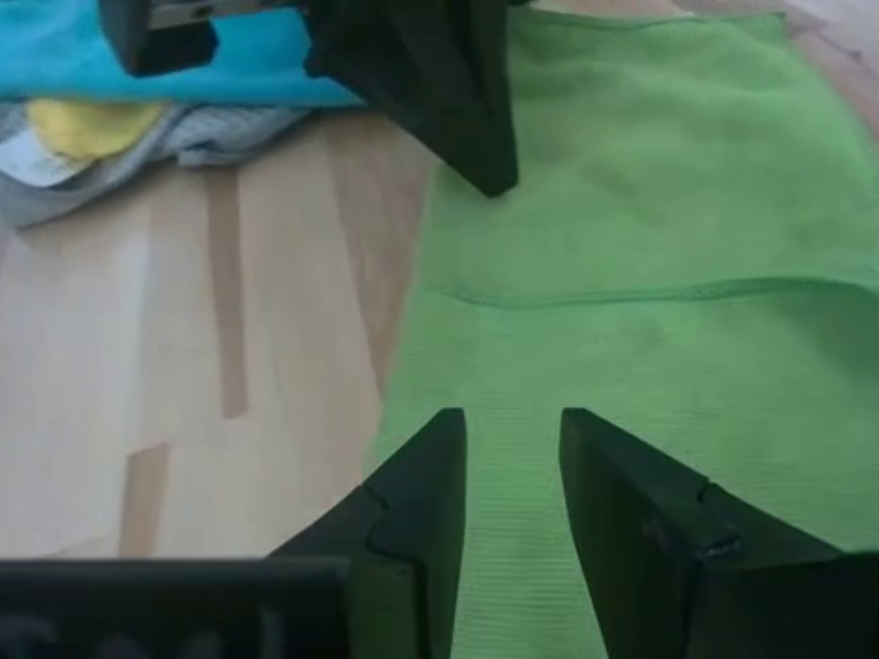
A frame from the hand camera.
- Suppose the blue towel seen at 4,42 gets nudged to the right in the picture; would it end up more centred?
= yes
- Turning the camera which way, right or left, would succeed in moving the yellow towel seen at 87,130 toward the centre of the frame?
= left
